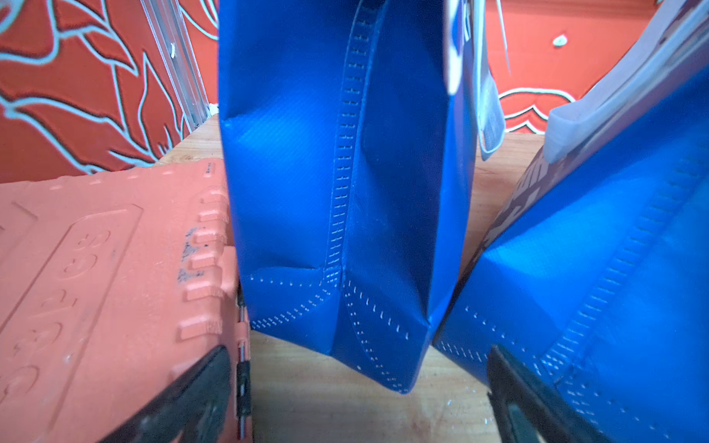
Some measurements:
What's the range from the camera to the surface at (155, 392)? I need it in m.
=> 0.112 m
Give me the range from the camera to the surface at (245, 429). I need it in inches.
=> 5.1 in
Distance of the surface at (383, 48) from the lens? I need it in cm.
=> 7.8 cm
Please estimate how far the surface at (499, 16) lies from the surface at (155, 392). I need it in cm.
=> 53.9 cm
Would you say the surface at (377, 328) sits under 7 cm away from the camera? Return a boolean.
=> false
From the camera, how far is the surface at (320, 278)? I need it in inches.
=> 5.4 in
